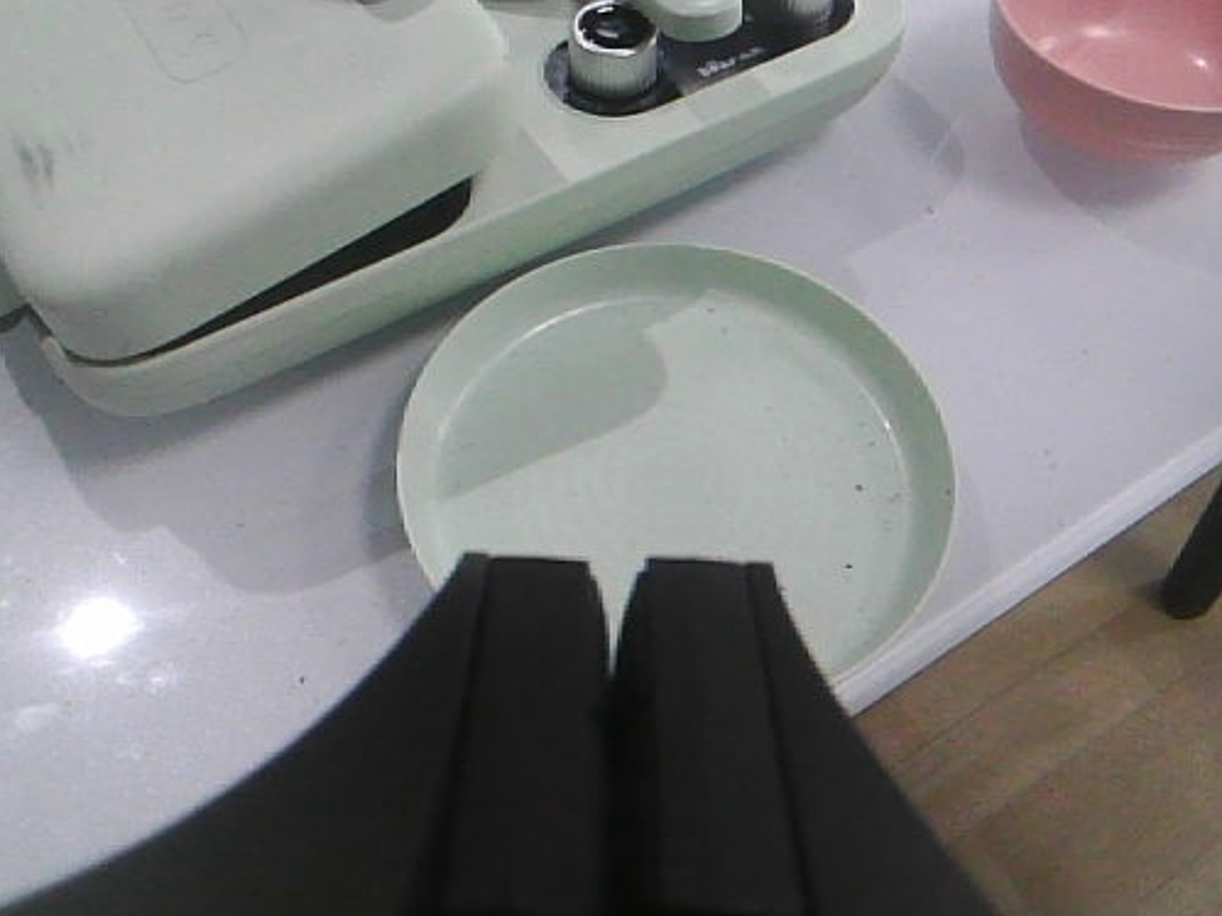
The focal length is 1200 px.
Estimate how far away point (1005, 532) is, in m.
0.411
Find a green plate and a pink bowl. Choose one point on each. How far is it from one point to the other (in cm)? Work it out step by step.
Green plate: at (642, 402), depth ~ 43.1 cm
Pink bowl: at (1152, 35), depth ~ 55.1 cm
Offset across the image ~ 28.6 cm
Depth offset = 55.1 - 43.1 = 12.0 cm
Straight-line distance = sqrt(offset across the image**2 + depth offset**2) = sqrt(28.6**2 + 12.0**2) = 31.0 cm
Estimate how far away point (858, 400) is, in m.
0.434
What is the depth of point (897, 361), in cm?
42.8
